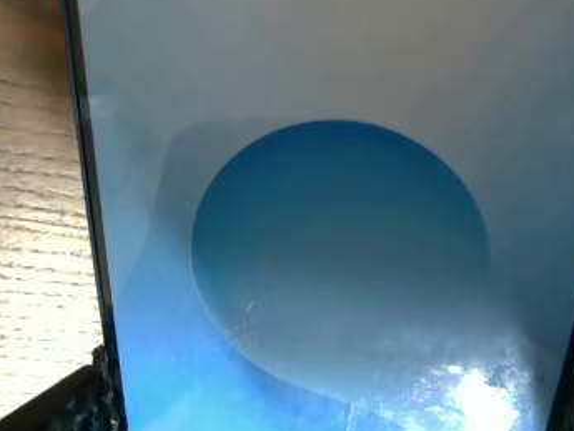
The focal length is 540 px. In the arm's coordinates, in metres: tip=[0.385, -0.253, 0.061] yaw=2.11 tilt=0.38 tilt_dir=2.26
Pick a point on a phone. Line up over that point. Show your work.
Phone: at (366, 74)
Where the gripper would land: (329, 399)
Gap right in the image ~ 0.003 m
Gap up in the image ~ 0.056 m
Image right, in the arm's axes = (cos(yaw), sin(yaw)) = (cos(2.11), sin(2.11)) = (-0.513, 0.858)
Image up, in the arm's axes = (-sin(yaw), cos(yaw)) = (-0.858, -0.513)
Move = gap right * image right + gap up * image up = 0.003 * (-0.513, 0.858) + 0.056 * (-0.858, -0.513) = (-0.050, -0.026) m
Target = tip + move = (0.385, -0.253) + (-0.050, -0.026) = (0.335, -0.279) m
Length of the move = sqrt((-0.050)**2 + (-0.026)**2) = 0.056 m
Lined up already (within 0.02 m)? 0.056 >= 0.02, so no
